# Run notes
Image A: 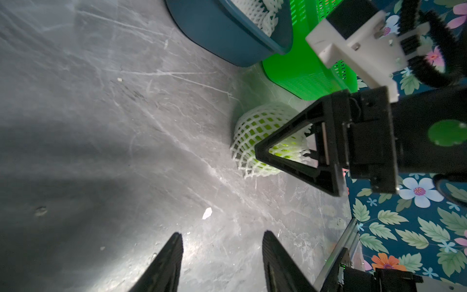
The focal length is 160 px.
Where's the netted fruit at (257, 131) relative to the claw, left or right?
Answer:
right
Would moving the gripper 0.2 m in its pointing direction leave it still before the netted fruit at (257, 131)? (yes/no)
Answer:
no
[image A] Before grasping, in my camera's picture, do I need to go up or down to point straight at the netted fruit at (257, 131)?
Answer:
up
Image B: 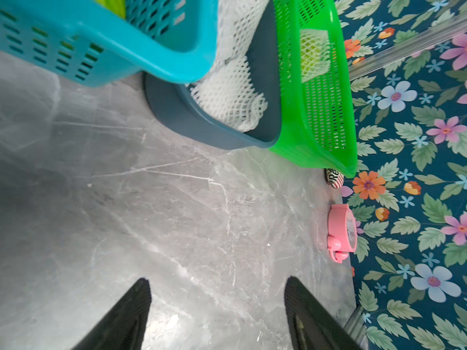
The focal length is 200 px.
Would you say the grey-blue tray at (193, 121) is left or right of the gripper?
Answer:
left
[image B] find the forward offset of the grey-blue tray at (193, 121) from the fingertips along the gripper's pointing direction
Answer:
~0.107 m
